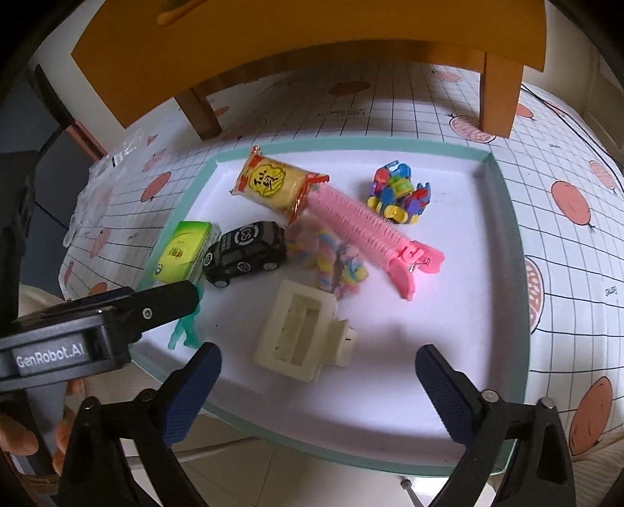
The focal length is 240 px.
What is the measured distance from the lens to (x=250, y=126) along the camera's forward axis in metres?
0.31

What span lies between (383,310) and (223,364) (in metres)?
0.12

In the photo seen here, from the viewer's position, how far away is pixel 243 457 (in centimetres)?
48.9

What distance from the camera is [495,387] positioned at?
0.10m

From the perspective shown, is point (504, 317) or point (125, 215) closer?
point (504, 317)

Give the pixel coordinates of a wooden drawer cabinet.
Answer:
(312, 43)

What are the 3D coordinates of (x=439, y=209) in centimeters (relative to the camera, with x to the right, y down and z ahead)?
(9.9, -5.2, 16.8)

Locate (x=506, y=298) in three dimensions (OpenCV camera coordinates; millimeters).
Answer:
(127, 16, 122)

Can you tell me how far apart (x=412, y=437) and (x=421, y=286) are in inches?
3.84

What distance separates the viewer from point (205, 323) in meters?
0.18

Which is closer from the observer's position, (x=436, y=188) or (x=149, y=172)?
(x=436, y=188)

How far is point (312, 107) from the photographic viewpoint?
298 millimetres

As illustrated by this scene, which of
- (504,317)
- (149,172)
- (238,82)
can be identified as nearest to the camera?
(504,317)

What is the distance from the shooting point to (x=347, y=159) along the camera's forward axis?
0.21m

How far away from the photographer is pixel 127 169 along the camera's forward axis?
1.471 ft

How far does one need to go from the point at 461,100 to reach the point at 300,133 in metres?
0.26

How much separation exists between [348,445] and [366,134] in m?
0.29

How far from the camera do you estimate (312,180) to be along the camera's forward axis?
0.574 feet
